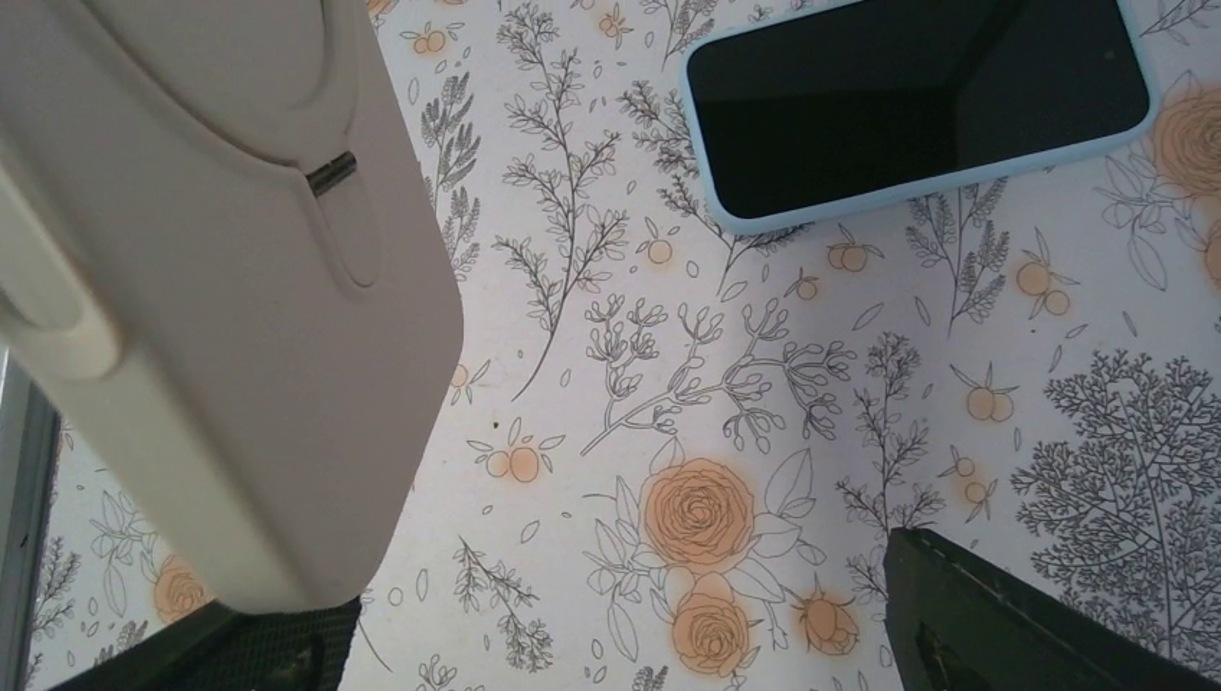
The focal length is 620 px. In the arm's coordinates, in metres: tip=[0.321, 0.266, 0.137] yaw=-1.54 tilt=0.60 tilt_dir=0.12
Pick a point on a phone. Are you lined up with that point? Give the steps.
Phone: at (867, 104)
Going straight down, the gripper lands at: (654, 499)
Offset right in the image ≈ 0.078 m
Offset up in the image ≈ 0.137 m
Image right, in the arm's axes = (cos(yaw), sin(yaw)) = (cos(-1.54), sin(-1.54)) = (0.031, -1.000)
Image up, in the arm's axes = (-sin(yaw), cos(yaw)) = (1.000, 0.031)
Move = offset right * image right + offset up * image up = 0.078 * (0.031, -1.000) + 0.137 * (1.000, 0.031) = (0.139, -0.074) m
New position = tip + move = (0.321, 0.266) + (0.139, -0.074) = (0.460, 0.192) m
Distance to move = sqrt(0.139^2 + (-0.074)^2) = 0.157 m
Lined up (within 0.02 m)? 0.157 >= 0.02, so no
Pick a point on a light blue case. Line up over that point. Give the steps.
Light blue case: at (743, 226)
Going straight down, the gripper lands at: (654, 499)
Offset right in the image ≈ 0.034 m
Offset up in the image ≈ 0.095 m
Image right, in the arm's axes = (cos(yaw), sin(yaw)) = (cos(-1.54), sin(-1.54)) = (0.031, -1.000)
Image up, in the arm's axes = (-sin(yaw), cos(yaw)) = (1.000, 0.031)
Move = offset right * image right + offset up * image up = 0.034 * (0.031, -1.000) + 0.095 * (1.000, 0.031) = (0.096, -0.031) m
New position = tip + move = (0.321, 0.266) + (0.096, -0.031) = (0.417, 0.235) m
Distance to move = sqrt(0.096^2 + (-0.031)^2) = 0.101 m
Lined up already (within 0.02 m)? 0.101 >= 0.02, so no
